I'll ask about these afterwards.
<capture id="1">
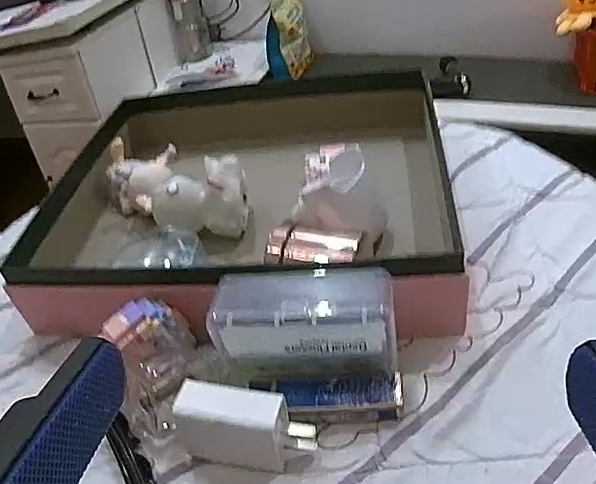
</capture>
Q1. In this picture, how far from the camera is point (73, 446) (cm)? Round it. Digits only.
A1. 9

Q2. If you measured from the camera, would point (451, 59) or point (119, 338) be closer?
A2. point (119, 338)

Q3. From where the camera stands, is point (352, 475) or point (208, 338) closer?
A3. point (352, 475)

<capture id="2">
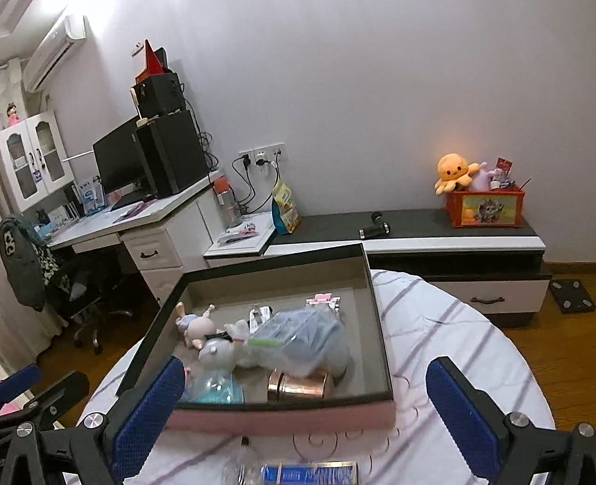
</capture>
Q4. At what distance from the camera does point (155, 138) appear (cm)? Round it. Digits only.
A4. 111

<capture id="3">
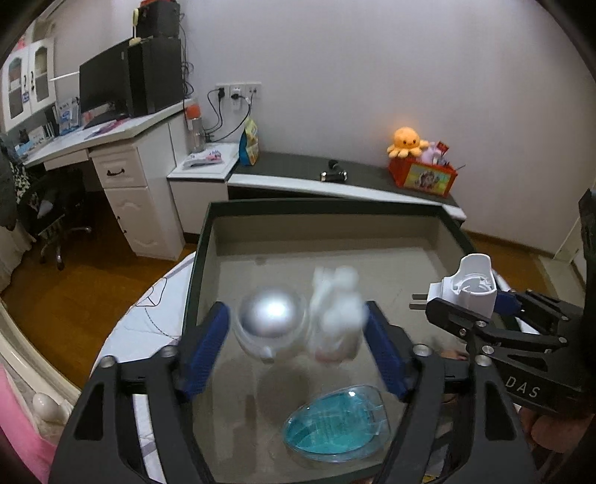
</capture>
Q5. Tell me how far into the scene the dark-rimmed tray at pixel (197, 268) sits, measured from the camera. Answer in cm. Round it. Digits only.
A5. 16

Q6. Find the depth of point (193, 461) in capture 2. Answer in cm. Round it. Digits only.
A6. 21

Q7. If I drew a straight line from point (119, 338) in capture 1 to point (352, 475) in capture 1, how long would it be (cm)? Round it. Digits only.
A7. 13

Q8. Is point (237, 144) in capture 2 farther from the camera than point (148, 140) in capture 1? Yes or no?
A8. Yes

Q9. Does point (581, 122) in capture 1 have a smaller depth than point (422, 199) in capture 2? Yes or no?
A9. Yes

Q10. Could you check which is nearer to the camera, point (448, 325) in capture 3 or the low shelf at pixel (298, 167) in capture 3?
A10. point (448, 325) in capture 3

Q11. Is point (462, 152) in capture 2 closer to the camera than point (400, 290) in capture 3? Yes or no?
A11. No

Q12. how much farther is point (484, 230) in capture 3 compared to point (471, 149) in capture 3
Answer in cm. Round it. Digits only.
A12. 38

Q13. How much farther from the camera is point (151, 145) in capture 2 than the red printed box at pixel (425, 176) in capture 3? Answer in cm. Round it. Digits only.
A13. 15

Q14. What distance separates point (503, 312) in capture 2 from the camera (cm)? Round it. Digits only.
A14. 99

